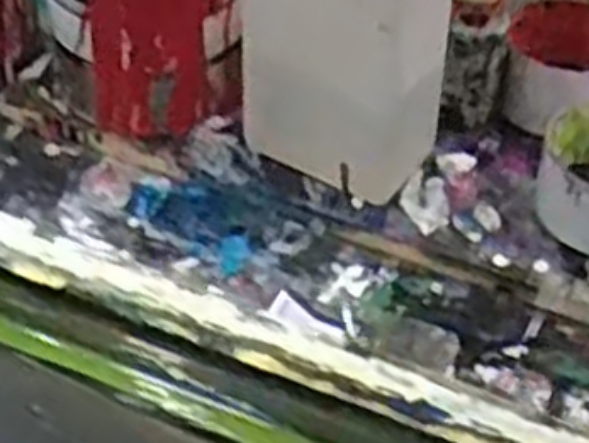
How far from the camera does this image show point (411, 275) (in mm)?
617

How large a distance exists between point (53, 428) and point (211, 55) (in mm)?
231

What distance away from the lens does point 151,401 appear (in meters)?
0.56

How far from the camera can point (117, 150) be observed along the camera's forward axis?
682 mm

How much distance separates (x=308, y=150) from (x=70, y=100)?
15.1 centimetres

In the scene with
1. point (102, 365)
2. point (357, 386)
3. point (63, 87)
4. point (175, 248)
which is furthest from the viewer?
point (63, 87)

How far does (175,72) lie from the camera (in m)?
0.65

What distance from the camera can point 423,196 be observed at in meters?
0.65

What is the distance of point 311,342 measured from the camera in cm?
53.7

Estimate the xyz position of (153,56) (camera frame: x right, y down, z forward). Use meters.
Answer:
(-0.076, -0.089, 0.642)

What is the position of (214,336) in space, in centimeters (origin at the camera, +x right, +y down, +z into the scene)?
(-3.6, 5.2, 54.0)

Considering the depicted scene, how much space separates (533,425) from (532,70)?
0.763 ft

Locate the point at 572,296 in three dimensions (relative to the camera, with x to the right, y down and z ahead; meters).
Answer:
(0.142, 0.038, 0.591)

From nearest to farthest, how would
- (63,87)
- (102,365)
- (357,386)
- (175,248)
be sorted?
(357,386) < (102,365) < (175,248) < (63,87)

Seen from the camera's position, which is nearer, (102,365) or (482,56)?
(102,365)

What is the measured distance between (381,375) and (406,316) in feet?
0.28

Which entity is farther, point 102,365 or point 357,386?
point 102,365

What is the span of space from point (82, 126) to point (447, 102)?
212mm

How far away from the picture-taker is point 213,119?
69.1 centimetres

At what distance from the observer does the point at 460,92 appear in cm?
66.9

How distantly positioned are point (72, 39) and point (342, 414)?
0.26 meters

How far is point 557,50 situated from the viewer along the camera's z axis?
70.4cm

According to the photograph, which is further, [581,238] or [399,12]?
[581,238]
